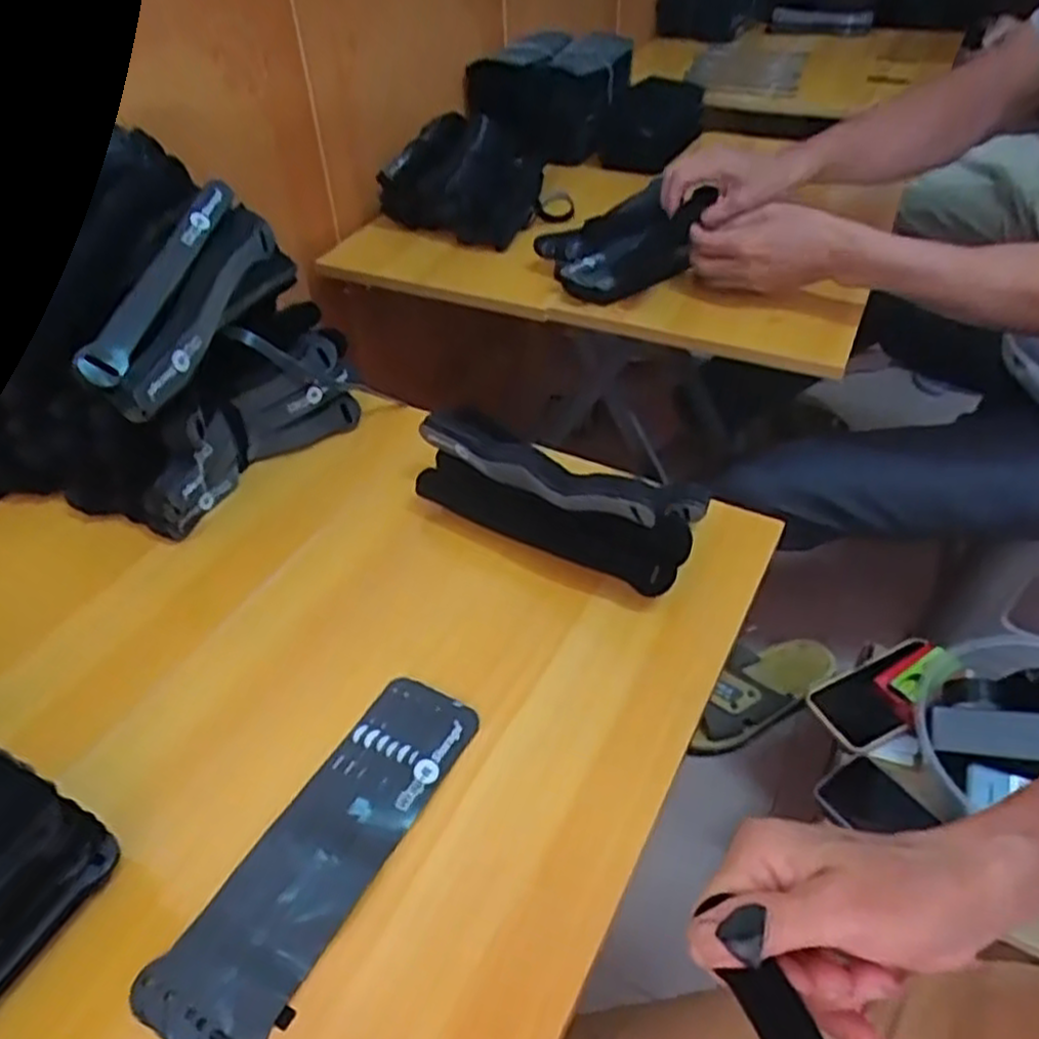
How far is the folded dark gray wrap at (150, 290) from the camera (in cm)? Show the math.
Opposite edges: (231, 190), (87, 382)
True size ≈ 16.2 cm
Size in pixels = sqrt((231 - 87)^2 + (382 - 190)^2) = 240 px
Focal length ≈ 770 px
Distance from the camera = focal length * true size / size in pixels = 770 * 16.2 / 240 = 52.0 cm
